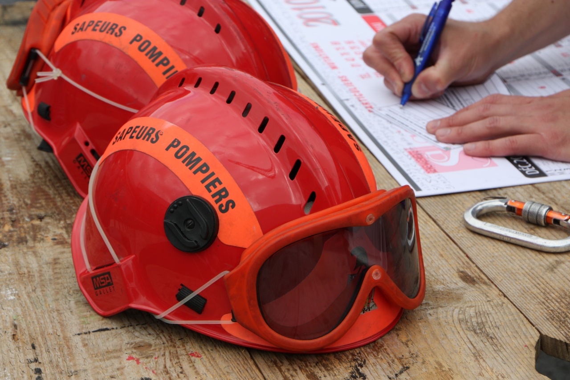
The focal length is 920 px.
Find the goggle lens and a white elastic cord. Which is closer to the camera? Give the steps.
Goggle lens: pixel (335, 272), depth ≈ 75.7 cm
White elastic cord: pixel (61, 75), depth ≈ 98.3 cm
Depths: 75.7 < 98.3
Closer: goggle lens
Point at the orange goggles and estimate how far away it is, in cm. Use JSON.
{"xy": [328, 270], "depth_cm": 75.5}
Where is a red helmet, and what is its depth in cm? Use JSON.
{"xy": [248, 219], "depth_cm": 74.9}
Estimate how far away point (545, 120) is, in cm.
105.5
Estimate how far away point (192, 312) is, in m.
0.789
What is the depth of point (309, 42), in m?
1.337
